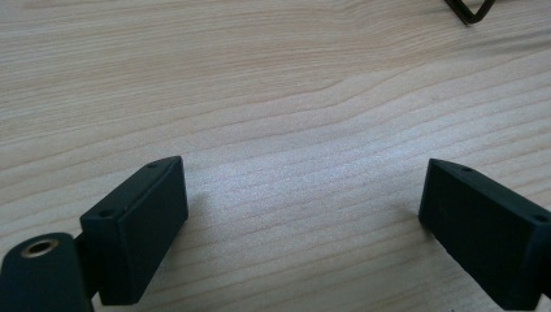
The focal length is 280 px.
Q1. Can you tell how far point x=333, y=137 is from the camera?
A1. 11.6 centimeters

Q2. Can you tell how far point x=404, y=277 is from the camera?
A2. 9.1 centimeters

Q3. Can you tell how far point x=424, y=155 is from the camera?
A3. 11.2 centimeters

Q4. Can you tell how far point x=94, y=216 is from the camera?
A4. 5.8 centimeters

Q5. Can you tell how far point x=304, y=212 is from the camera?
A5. 10.1 centimeters

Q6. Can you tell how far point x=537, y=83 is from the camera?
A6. 12.9 centimeters

